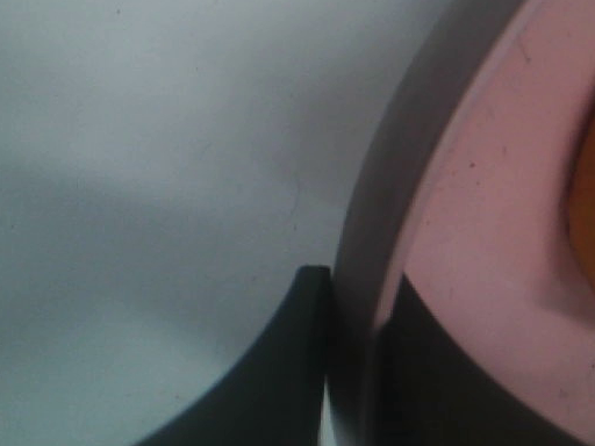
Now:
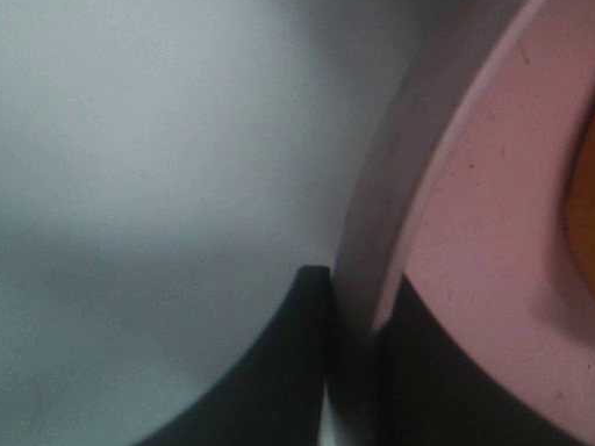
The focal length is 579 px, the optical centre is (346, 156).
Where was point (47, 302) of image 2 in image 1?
[298, 93]
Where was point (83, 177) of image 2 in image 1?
out of view
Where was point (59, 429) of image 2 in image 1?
[303, 198]
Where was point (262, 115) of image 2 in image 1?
out of view
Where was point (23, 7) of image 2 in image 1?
out of view
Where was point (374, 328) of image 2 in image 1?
on the gripper
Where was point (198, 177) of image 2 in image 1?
out of view
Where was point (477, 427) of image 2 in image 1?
on the gripper
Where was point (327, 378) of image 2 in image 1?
on the gripper
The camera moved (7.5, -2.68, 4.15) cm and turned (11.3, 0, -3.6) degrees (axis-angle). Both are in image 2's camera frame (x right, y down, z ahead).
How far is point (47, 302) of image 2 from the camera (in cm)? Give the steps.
Same point in image 1: (298, 93)
Lens distortion: small
With the camera's turn undone = (298, 93) rotated by (-11.3, 0, 3.6) degrees = (299, 205)
Shift in x = 299 - 47 = 252 px
Pixels from centre = 299 - 346 = -47 px
Depth = (focal length * move right - pixels from centre * move ahead) / shift = (579 * 7.5 - (-47) * 4.15) / 252 = (4342.5 - (-195.05)) / 252 = 4537.55 / 252 = 18.0 cm
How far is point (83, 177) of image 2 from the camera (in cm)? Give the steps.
Same point in image 1: out of view, so can't triangulate
Estimated depth ≈ 17.9 cm
